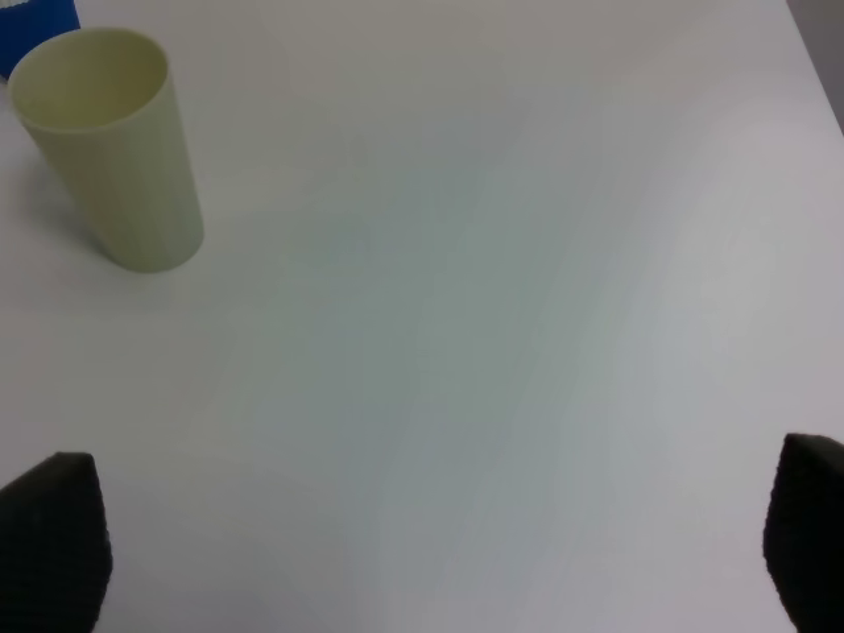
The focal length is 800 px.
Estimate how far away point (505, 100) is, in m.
0.567
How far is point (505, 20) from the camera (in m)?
0.628
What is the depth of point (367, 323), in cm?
44.2
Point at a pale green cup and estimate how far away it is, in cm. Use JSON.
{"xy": [92, 92], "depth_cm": 40.2}
